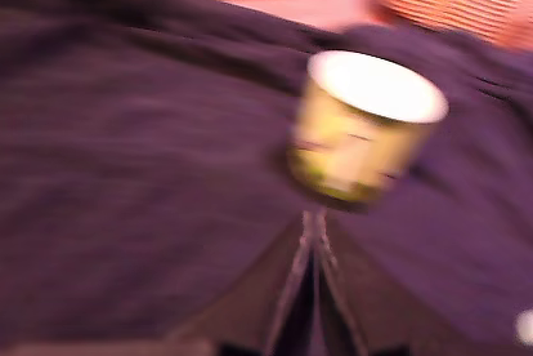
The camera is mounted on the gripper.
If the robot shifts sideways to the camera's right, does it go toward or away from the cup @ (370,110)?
toward
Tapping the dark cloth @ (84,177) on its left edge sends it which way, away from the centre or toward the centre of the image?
toward the centre
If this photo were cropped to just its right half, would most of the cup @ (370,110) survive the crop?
yes
